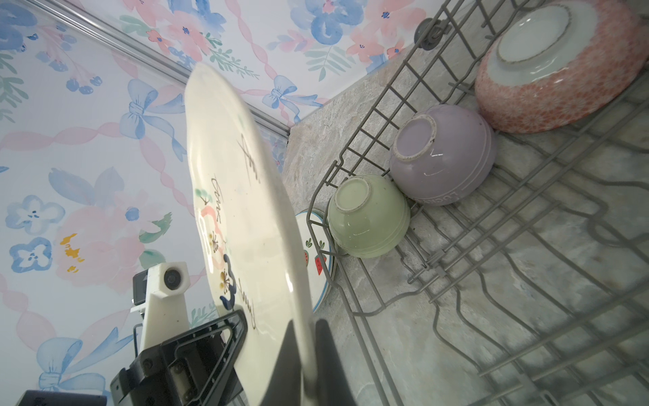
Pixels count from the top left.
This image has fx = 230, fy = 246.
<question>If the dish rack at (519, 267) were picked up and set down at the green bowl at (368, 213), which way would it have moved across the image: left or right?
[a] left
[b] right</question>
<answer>a</answer>
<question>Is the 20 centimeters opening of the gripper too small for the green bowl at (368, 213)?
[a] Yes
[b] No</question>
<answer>b</answer>
